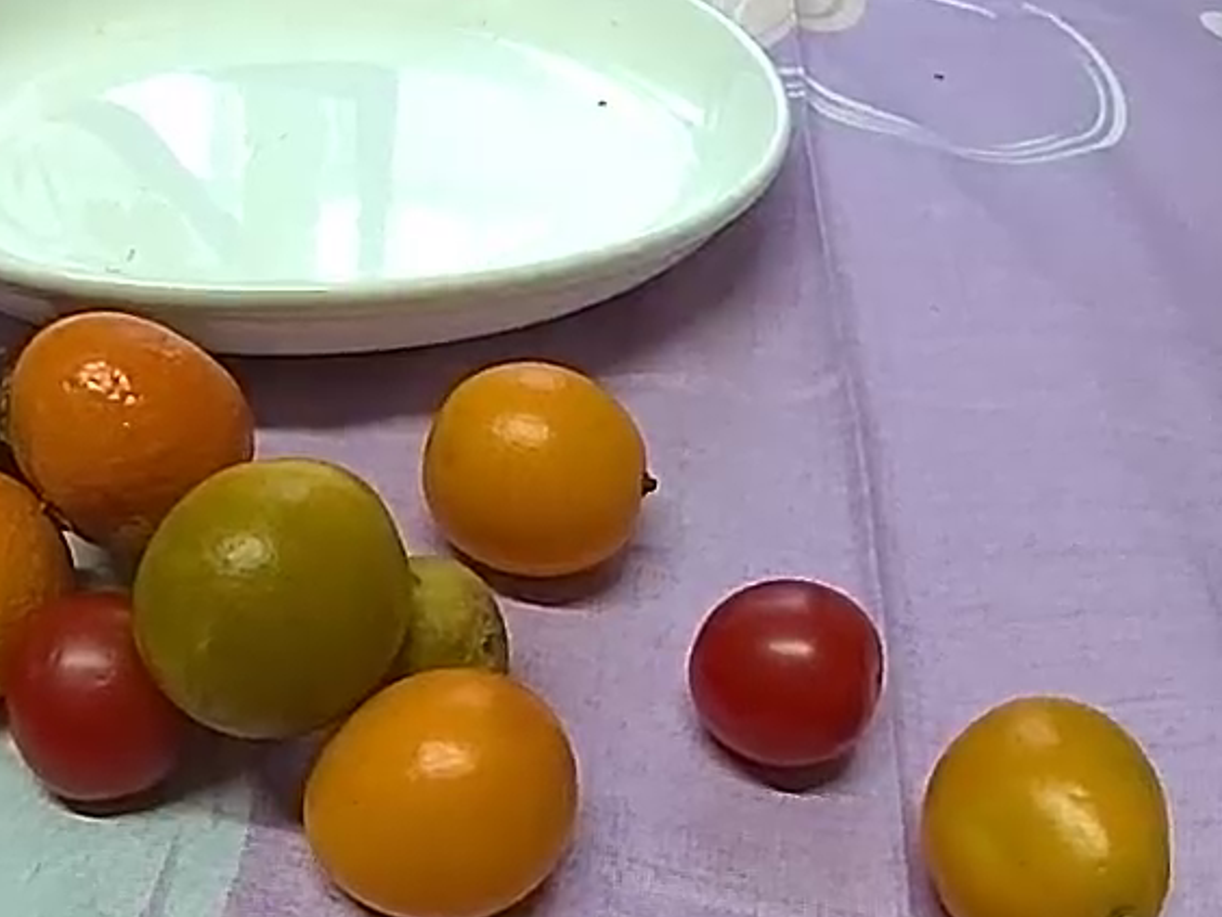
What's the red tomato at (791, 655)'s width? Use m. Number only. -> 0.030
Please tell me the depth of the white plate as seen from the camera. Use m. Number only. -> 0.351
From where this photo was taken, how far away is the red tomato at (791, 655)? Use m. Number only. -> 0.200
